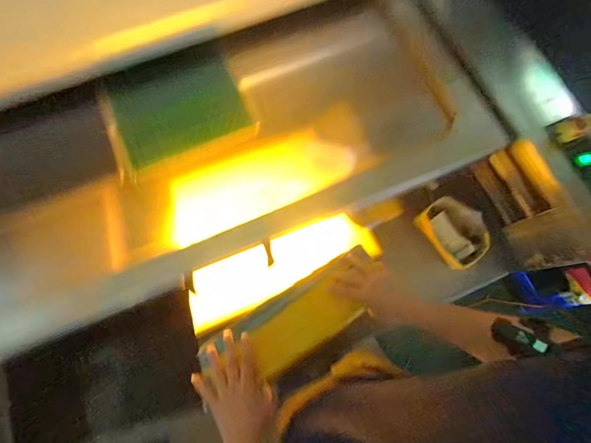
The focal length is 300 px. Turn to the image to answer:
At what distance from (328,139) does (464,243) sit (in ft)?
1.720

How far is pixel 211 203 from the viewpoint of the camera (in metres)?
1.032

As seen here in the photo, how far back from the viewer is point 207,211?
3.393ft

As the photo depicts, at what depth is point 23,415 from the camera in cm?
82.1

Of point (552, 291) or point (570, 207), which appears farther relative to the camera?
point (552, 291)

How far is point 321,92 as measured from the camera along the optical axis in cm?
91.6

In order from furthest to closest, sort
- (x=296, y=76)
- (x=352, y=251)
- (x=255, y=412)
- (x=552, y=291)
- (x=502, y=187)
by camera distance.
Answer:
1. (x=552, y=291)
2. (x=296, y=76)
3. (x=502, y=187)
4. (x=352, y=251)
5. (x=255, y=412)

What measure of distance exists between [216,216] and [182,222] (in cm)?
11.4

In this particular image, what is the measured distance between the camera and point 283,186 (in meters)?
1.052

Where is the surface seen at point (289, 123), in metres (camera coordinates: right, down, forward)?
(-0.020, -0.325, 0.983)

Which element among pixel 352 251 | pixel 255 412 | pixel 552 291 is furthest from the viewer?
pixel 552 291

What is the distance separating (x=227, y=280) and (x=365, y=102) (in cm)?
74.1

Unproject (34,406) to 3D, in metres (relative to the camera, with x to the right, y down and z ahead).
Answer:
(-0.738, 0.525, 0.842)

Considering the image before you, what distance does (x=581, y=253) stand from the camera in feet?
2.244

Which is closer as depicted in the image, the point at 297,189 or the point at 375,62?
the point at 375,62

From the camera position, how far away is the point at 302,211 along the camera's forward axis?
1051 millimetres

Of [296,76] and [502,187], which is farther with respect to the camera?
[296,76]

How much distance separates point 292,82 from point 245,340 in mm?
747

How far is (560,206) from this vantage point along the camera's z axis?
26.69 inches

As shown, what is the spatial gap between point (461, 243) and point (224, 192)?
0.771m

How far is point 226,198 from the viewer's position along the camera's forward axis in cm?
104.7

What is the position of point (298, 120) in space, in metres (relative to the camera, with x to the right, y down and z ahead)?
(0.011, -0.331, 0.974)

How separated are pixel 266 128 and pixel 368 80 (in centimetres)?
34.6
